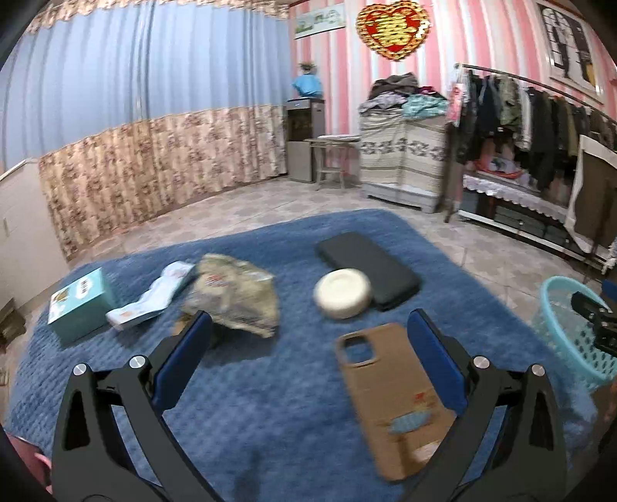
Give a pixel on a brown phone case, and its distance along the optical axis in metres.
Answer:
(393, 394), 0.160 metres

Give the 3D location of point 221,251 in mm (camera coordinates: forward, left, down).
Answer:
(362, 138, 8)

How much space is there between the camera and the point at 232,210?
204.3 cm

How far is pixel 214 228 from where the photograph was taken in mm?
1720

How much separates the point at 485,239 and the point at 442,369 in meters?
1.902

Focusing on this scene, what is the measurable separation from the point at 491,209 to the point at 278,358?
2083 mm

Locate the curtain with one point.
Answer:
(116, 97)

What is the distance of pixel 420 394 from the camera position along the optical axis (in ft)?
0.510

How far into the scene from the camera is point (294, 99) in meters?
2.449

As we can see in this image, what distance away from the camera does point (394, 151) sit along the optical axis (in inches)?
71.99

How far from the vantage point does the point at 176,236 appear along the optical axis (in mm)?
1614

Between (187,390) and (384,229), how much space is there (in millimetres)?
382

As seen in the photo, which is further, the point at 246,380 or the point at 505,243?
the point at 505,243

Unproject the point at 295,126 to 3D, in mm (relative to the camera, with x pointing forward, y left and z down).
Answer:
(2617, 151, -1438)

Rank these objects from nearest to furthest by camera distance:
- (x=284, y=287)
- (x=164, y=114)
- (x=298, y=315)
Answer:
1. (x=298, y=315)
2. (x=284, y=287)
3. (x=164, y=114)

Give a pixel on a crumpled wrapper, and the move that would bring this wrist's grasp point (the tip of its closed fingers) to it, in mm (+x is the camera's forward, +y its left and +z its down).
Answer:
(235,297), offset (96, 72, 17)

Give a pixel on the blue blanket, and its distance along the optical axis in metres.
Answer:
(270,406), 0.164 metres

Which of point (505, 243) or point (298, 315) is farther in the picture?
point (505, 243)

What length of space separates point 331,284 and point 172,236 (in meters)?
1.736

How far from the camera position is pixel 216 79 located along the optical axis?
1.921 meters

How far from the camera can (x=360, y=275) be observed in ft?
0.889
